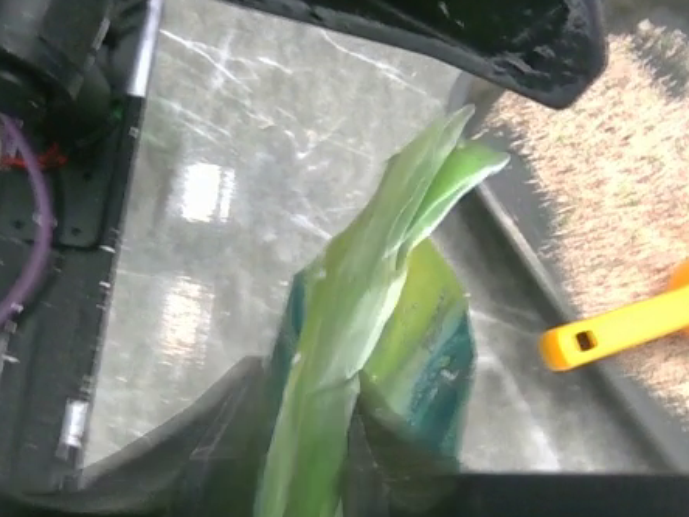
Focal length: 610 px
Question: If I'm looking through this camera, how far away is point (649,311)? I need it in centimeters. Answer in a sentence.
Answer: I'd estimate 34.9 centimetres.

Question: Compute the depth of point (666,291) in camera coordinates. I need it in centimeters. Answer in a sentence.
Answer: That's 39.7 centimetres.

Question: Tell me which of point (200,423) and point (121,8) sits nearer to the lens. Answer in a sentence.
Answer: It looks like point (200,423) is nearer.

